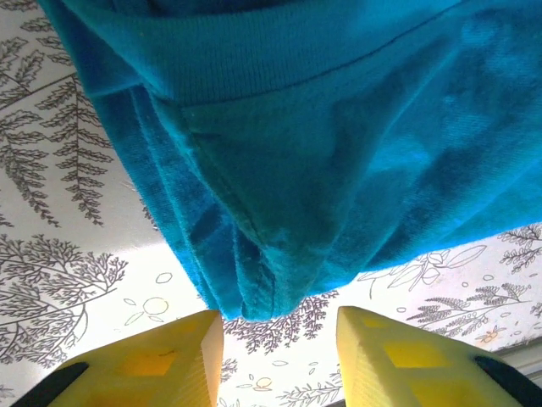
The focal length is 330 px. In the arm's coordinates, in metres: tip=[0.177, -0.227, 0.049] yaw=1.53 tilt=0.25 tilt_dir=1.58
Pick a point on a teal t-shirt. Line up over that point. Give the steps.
Teal t-shirt: at (386, 150)
Going straight down, the gripper lands at: (255, 255)
Error right in the picture ≈ 0.040 m
Error up in the picture ≈ 0.042 m
Picture right, in the arm's axes = (cos(yaw), sin(yaw)) = (cos(1.53), sin(1.53)) = (0.041, 0.999)
Picture up, in the arm's axes = (-sin(yaw), cos(yaw)) = (-0.999, 0.041)
Move = error right · picture right + error up · picture up = 0.040 · (0.041, 0.999) + 0.042 · (-0.999, 0.041) = (-0.040, 0.042) m
New position = tip + move = (0.177, -0.227) + (-0.040, 0.042) = (0.137, -0.185) m
Distance to move = √((-0.040)² + 0.042²) = 0.058 m
Lined up already (within 0.02 m)? 0.058 ≥ 0.02, so no
